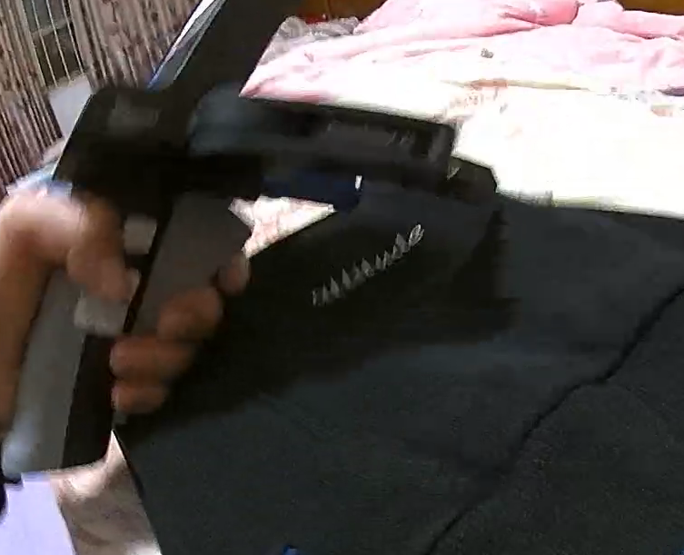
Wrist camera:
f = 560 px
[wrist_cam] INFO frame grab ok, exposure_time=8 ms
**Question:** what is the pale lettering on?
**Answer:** The lettering is on the dark fabric.

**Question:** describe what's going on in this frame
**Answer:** A hand is gripping a black and grey handheld device in front of a large piece of dark fabric. Behind it is pink and pale bedding, with a patterned curtain at the upper left.

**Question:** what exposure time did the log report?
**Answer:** The log reported an exposure time of 8 ms.

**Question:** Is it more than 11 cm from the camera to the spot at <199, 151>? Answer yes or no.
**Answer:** Yes.

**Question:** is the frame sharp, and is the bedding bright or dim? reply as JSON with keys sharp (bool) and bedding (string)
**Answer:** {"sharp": false, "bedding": "bright"}

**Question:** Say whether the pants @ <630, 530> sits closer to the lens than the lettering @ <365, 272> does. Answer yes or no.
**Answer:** Yes.

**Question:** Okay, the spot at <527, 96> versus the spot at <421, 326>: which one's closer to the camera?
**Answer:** spot at <421, 326>

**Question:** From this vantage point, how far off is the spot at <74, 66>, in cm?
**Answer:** 364.0

